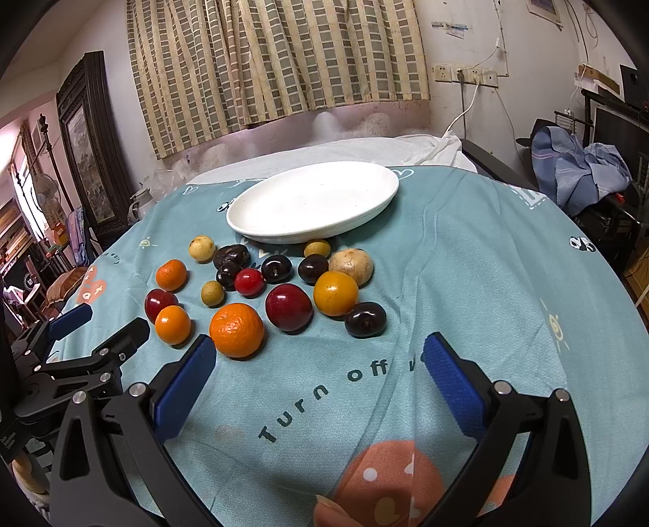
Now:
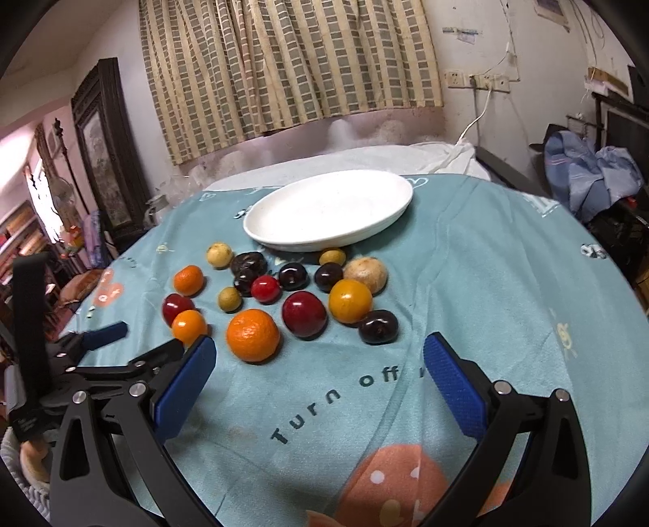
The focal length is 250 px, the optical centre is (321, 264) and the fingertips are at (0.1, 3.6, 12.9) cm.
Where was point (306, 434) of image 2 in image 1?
[294, 432]
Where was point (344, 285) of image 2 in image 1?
[329, 277]
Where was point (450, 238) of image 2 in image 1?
[437, 229]
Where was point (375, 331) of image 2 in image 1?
[362, 324]
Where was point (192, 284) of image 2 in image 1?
[174, 279]
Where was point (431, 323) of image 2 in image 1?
[420, 315]
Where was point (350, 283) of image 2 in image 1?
[336, 275]
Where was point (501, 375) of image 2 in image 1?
[495, 369]
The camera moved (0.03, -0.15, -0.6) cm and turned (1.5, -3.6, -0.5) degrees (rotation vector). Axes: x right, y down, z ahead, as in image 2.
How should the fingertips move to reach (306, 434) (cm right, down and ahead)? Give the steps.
Same point in image 1: (294, 432)
Lens distortion: too large to triangulate
Depth ≈ 13.2 cm
Right of the camera ≈ -1.0 cm
Down from the camera ≈ 10.8 cm
From the fingertips = (right, down, depth) - fingertips = (-1.0, 10.8, 13.2) - (0.1, 3.6, 12.9) = (-1.1, 7.2, 0.3) cm
Is that point where the fingertips would close? no
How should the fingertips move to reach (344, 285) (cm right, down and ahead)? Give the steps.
Same point in image 1: (329, 277)
Lens distortion: small
With the camera's turn undone = (329, 277) rotated by (-1.5, 3.6, 0.5) degrees = (345, 284)
Parallax in x = 345 - 344 = 1 px, too small to triangulate
Depth ≈ 20.8 cm
Right of the camera = (x - centre x) * depth / focal length = (344 - 321) * 20.8 / 250 = 1.9 cm
Down from the camera = (y - centre y) * depth / focal length = (285 - 264) * 20.8 / 250 = 1.7 cm
From the fingertips = (right, down, depth) - fingertips = (1.9, 1.7, 20.8) - (0.1, 3.6, 12.9) = (1.8, -1.9, 7.9) cm
Is that point where the fingertips would close? no
